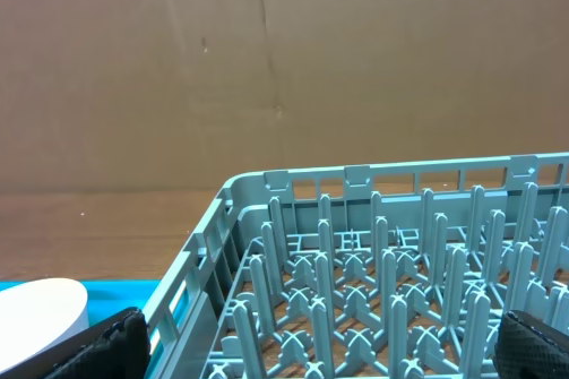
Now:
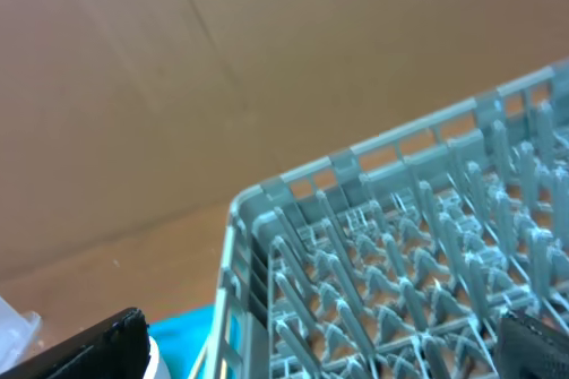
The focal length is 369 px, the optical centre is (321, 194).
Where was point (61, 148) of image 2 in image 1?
[76, 81]
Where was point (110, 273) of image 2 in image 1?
[71, 221]
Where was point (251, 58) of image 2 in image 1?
[297, 55]
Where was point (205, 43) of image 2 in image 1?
[257, 25]
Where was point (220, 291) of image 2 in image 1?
[182, 253]
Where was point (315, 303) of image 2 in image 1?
[280, 310]
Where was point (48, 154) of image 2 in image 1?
[60, 82]
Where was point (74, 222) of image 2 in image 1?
[57, 160]
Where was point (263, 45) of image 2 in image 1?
[312, 47]
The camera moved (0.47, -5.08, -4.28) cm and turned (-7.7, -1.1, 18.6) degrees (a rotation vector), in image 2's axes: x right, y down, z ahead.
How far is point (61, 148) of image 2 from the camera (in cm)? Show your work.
Match in image 1: (76, 81)
Lens distortion: small
Corrected for the turn = (76, 81) rotated by (7.7, 1.1, -18.6) degrees = (46, 114)
Shift in y = 114 − 148 = -34 px
Pixels from centre = 114 − 194 = -80 px
Depth = (focal length × move down − pixels from centre × move ahead) ÷ shift = (369 × (-5.08) − (-80) × (-4.28)) ÷ (-34) = (-1874.52 − 342.4) ÷ (-34) = -2216.92 ÷ (-34) = 65.2 cm
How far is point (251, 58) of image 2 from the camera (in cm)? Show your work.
Match in image 1: (297, 55)
Lens distortion: small
Corrected for the turn = (297, 55) rotated by (7.7, 1.1, -18.6) degrees = (249, 11)
Shift in y = 11 − 58 = -47 px
Pixels from centre = 11 − 194 = -183 px
Depth = (focal length × move down − pixels from centre × move ahead) ÷ shift = (369 × (-5.08) − (-183) × (-4.28)) ÷ (-47) = (-1874.52 − 783.24) ÷ (-47) = -2657.76 ÷ (-47) = 56.5 cm
